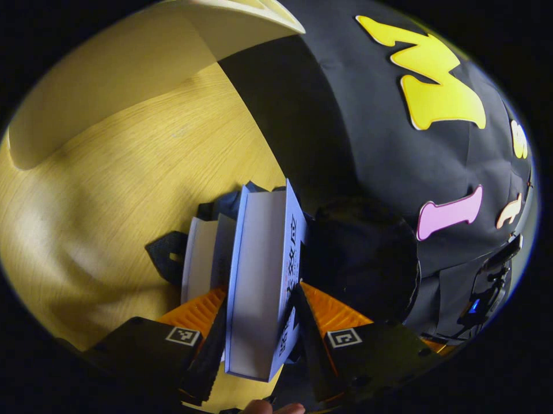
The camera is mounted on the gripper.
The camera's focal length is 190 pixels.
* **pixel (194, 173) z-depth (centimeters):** 19.7
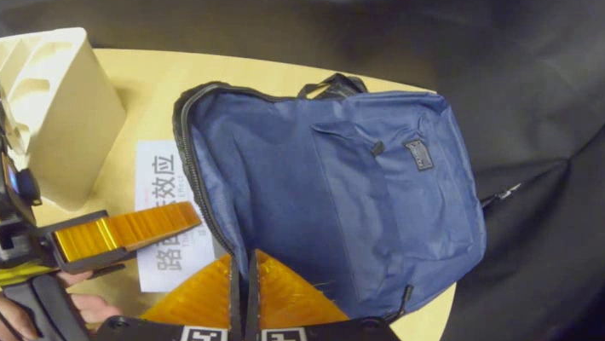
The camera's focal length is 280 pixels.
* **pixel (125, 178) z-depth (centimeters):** 37.6
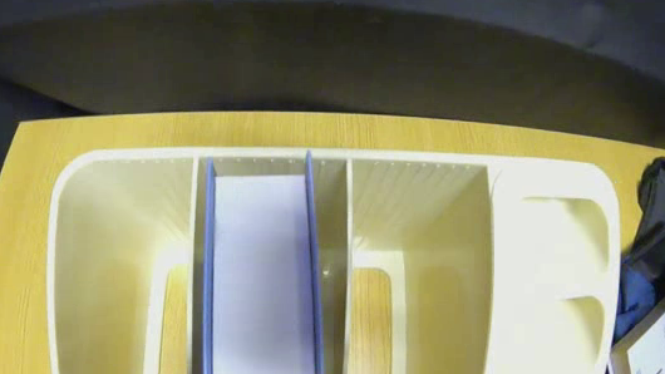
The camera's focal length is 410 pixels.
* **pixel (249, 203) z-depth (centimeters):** 14.6
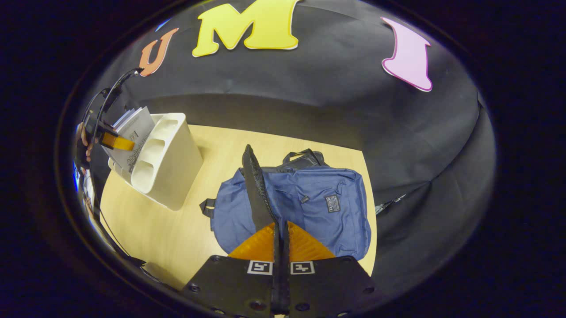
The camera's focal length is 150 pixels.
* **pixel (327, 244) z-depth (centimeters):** 26.5
